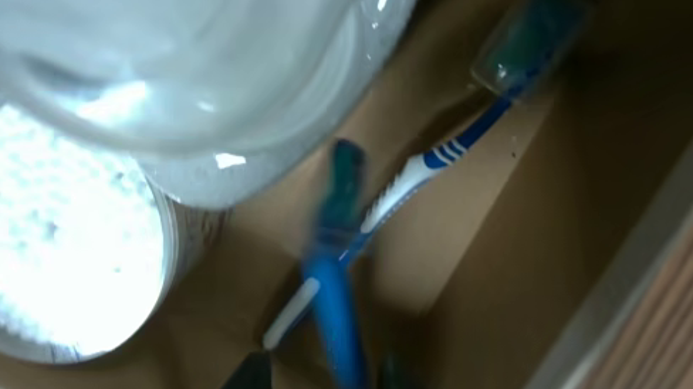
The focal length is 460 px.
**Question:** What's the distance to the blue-and-white toothbrush at (455, 139) from the camera position? Tell me briefly.
**Answer:** Depth: 19.1 centimeters.

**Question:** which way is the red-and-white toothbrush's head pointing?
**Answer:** It's blue and white; head points upper right.

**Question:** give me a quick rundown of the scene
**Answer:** View down into a brown box or drawer with a blue-and-white toothbrush lying diagonally on the bottom. A blurry blue item with a dark green end is near the gripper and overlaps the brush. On the left are a translucent plastic container and a round white-topped container.

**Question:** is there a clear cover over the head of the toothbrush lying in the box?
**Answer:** Yes, its head is inside a clear plastic cover.

**Question:** From this vantage point, how far off is the point at (97, 247)? Tell me briefly.
**Answer:** That's 13.2 centimeters.

